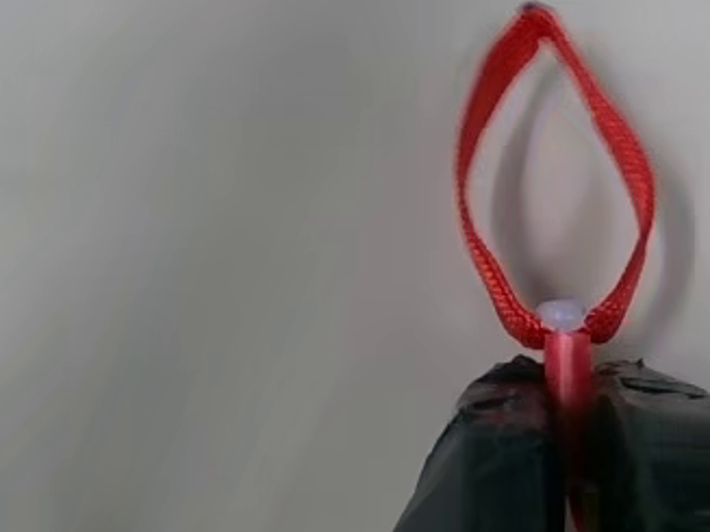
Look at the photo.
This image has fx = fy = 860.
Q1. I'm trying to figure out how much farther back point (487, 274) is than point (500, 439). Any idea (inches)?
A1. approximately 1.2 in

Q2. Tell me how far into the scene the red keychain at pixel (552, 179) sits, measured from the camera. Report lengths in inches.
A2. approximately 4.6 in

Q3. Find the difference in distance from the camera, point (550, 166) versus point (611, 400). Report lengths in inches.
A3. approximately 1.5 in

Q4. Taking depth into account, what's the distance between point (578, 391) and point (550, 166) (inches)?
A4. approximately 1.6 in

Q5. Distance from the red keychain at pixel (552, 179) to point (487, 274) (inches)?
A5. approximately 0.8 in

